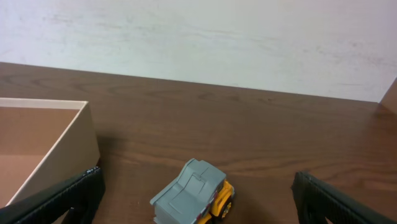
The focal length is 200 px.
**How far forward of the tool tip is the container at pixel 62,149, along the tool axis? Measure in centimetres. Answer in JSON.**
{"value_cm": 10.4}

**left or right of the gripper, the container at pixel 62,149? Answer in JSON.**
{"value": "left"}

